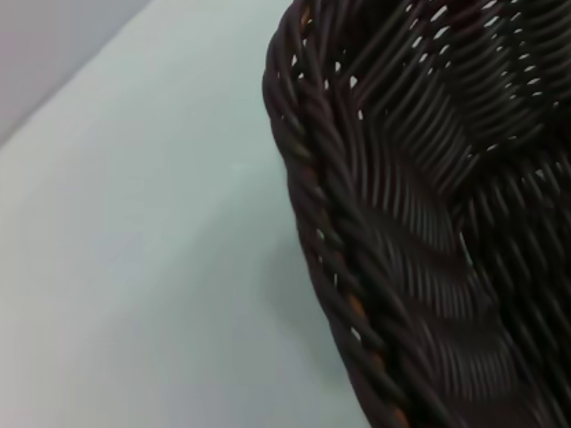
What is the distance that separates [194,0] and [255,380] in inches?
6.55

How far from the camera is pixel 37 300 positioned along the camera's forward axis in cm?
34.3

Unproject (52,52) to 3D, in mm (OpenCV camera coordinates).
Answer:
(-97, -67, 352)

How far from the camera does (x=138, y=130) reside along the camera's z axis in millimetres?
354

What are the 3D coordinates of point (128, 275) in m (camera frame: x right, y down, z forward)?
(-0.062, 0.025, 0.336)

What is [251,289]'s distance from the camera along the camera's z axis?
0.322m

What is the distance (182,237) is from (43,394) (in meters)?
0.080

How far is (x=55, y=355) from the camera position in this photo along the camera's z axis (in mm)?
334

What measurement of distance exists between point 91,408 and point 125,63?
14.5cm

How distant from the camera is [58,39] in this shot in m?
0.348

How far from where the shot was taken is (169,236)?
336 millimetres

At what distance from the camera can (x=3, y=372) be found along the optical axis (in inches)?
13.29

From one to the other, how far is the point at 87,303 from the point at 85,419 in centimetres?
4.4

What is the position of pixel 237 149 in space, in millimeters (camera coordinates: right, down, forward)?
(-20, -26, 340)

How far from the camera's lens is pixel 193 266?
0.330 m

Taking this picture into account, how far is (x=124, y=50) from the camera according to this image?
1.205 ft

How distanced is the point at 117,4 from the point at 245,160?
3.51 inches
